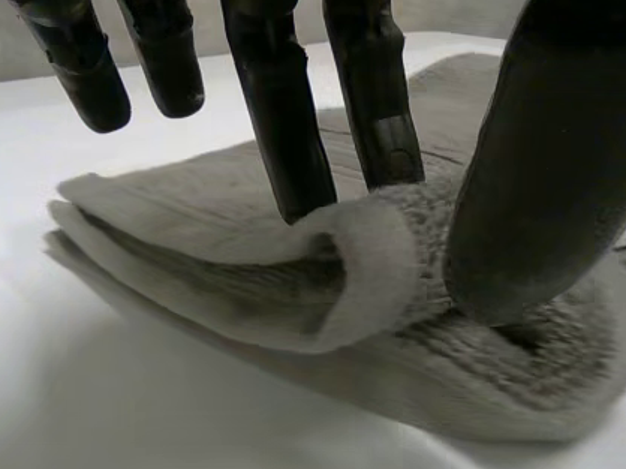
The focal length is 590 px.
(1) What's the length of the vector from point [306, 5] to point [309, 42] (m)?
Solution: roughly 0.049 m
(2) Point [29, 111] nearer to the lens than point [102, 12]? (Y/N)
Solution: Y
(3) From the viewpoint of this shot, is point [306, 5] under 2 m away? (Y/N)
Solution: Y
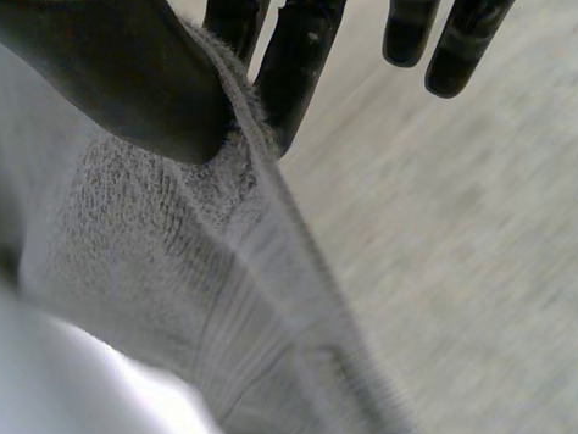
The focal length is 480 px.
(4) What's the length of the vector from point [366, 327] to point [470, 251] (m)?
Solution: roughly 0.149 m
(5) From the viewpoint of this shot, is point [548, 51] under 0.93 m away? (Y/N)
Solution: Y
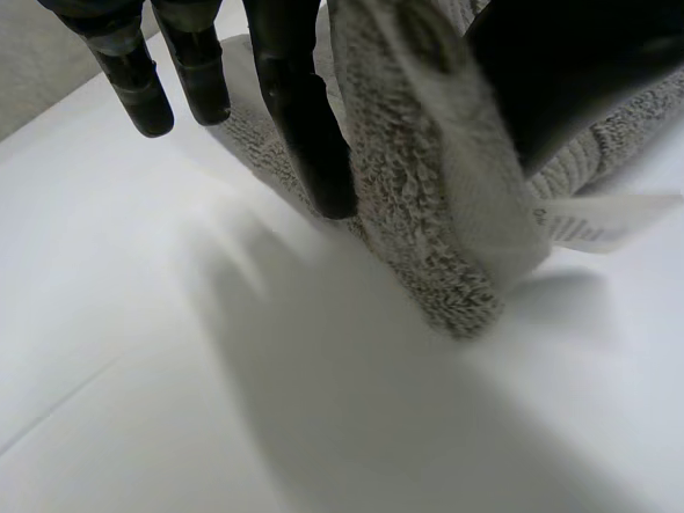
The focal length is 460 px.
(6) What's the length of the vector from point [30, 104] to point [73, 109] (m)?
Solution: roughly 0.125 m
(7) From the viewpoint of this shot, is point [150, 39] under 0.27 m away? (Y/N)
Solution: N
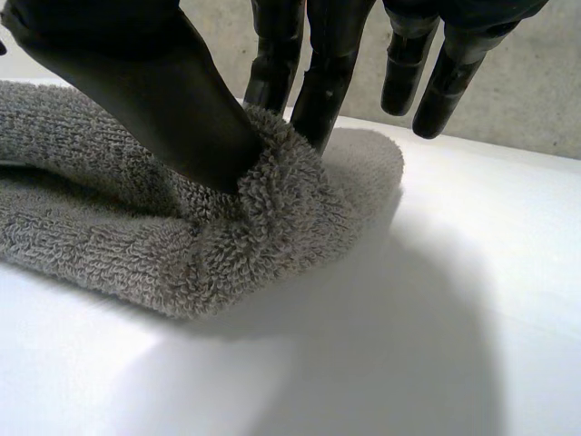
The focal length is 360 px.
(8) What's the length of the vector from point [497, 52] to point [378, 50] (m)?
Solution: roughly 0.192 m
(9) From the viewpoint of this shot, is point [492, 95] under 0.3 m away? (Y/N)
Solution: N
